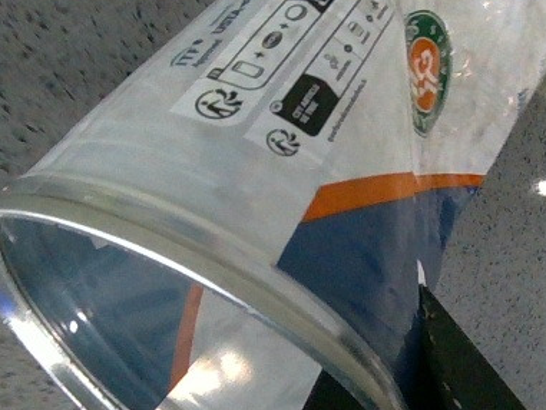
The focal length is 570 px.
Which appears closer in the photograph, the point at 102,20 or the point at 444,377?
the point at 444,377

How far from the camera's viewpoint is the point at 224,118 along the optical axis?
0.080 metres

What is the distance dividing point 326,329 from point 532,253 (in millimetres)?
271

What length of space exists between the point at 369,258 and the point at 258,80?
3.1 centimetres

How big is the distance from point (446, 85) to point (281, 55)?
53 mm

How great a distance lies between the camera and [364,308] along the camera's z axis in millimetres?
76

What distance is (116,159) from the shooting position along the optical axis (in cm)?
7.6

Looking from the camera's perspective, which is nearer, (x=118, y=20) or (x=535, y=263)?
(x=118, y=20)

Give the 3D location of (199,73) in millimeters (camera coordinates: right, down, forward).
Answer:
(-11, -20, 87)

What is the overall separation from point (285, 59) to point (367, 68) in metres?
0.015

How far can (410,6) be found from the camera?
115mm

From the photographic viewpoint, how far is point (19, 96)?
0.519 ft

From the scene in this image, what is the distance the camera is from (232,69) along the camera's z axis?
8.7cm

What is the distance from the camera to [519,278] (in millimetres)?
299

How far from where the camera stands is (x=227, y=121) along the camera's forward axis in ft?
0.262

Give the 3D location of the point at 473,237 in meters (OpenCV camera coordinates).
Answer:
(0.098, 0.016, 0.273)

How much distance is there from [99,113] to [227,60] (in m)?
0.020

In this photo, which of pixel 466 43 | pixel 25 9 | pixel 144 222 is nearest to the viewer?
pixel 144 222

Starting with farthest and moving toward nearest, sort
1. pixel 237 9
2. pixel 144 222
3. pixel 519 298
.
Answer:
pixel 519 298 > pixel 237 9 > pixel 144 222

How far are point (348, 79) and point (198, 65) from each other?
0.024 m

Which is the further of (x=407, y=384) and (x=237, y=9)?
(x=237, y=9)

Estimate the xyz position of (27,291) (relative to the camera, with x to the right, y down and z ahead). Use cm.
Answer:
(-4.5, 1.6, 11.2)

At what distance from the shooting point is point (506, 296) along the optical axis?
0.965ft
